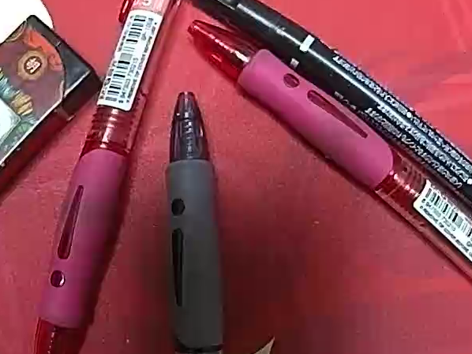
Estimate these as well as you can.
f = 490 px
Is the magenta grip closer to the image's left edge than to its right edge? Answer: Yes.
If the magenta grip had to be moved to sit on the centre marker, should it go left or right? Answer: Right.
